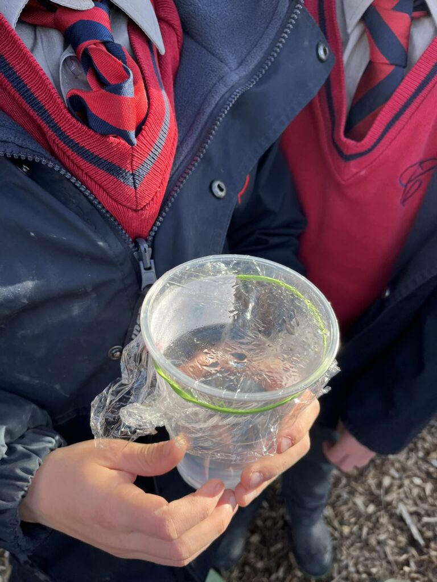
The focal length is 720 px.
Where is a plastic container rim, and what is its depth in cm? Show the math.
Location: (225, 392)
Edges: (140, 320), (336, 352)
Apparent size = √((336 − 140)² + (352 − 320)²) = 199 px
Real size ≈ 10.5 cm
Depth = focal length × real size ÷ apparent size = 720 × 10.5 ÷ 199 = 38.0 cm
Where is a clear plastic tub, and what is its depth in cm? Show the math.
Location: (234, 358)
Edges: (198, 485), (258, 258)
Apparent size = √((258 − 198)² + (485 − 258)²) = 235 px
Real size ≈ 14.3 cm
Depth = focal length × real size ÷ apparent size = 720 × 14.3 ÷ 235 = 43.8 cm
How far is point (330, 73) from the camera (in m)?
0.546
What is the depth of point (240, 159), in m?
0.517
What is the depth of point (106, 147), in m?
0.431
